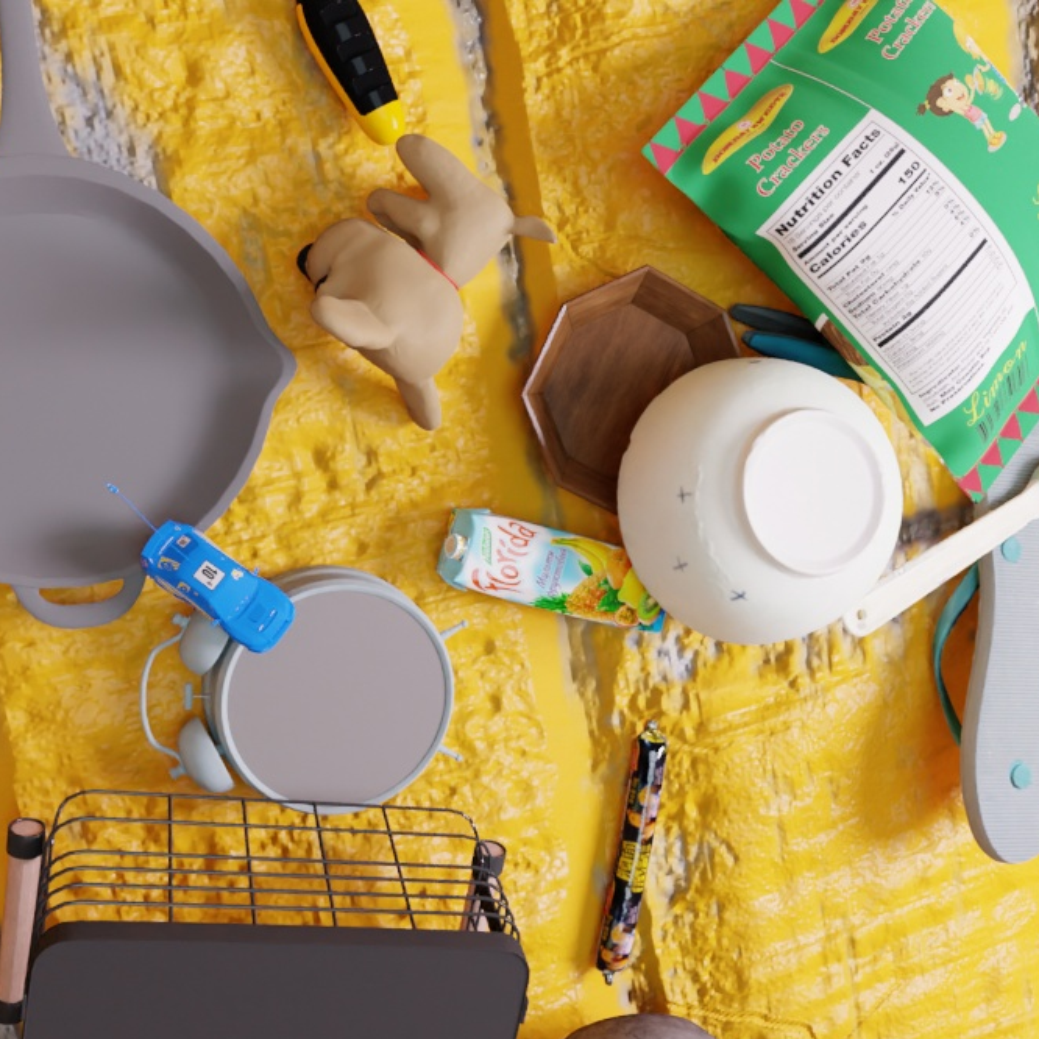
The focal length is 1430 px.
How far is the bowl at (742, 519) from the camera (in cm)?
73.2
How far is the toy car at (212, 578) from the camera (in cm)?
64.8
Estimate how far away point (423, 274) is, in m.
0.626
